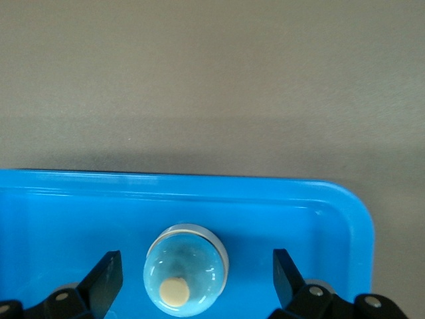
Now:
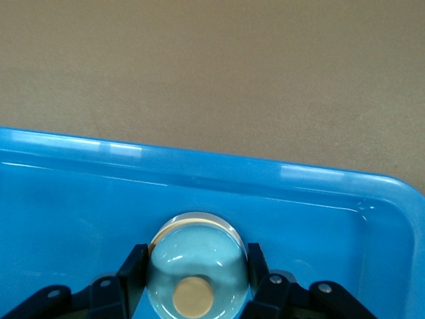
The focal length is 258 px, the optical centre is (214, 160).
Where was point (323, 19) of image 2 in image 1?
[268, 45]
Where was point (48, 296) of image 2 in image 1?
on the gripper
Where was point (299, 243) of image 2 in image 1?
[267, 238]
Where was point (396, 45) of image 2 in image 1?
[334, 60]
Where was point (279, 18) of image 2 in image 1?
[231, 49]
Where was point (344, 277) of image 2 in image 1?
[308, 262]
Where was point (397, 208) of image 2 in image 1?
[334, 206]
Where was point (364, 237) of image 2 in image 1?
[321, 229]
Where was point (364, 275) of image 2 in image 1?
[324, 260]
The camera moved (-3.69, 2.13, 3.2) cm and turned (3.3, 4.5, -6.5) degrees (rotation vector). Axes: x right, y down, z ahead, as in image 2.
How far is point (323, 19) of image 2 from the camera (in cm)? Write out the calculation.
In image 1: (268, 45)
Lens distortion: small
Without the rotation = (268, 45) rotated by (-3.3, -4.5, 6.5) degrees = (258, 69)
Disparity in x = 258 - 323 = -65 px
Pixels from centre = 258 - 214 = 44 px
Depth = (focal length · move right - pixels from centre · move ahead) / disparity = (258 · (-3.69) - 44 · 3.2) / (-65) = (-952.02 - 140.8) / (-65) = -1092.82 / (-65) = 16.8 cm
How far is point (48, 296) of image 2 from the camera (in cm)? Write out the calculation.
In image 1: it moves with the camera, so can't triangulate
Depth by eye ≈ 10.1 cm
